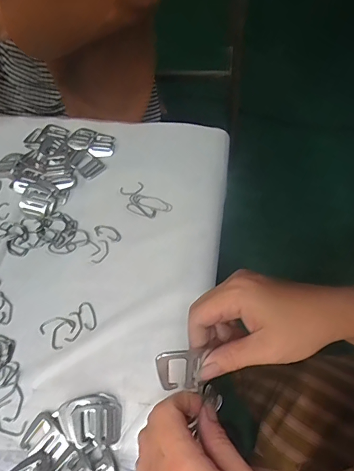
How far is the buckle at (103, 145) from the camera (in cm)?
55.5
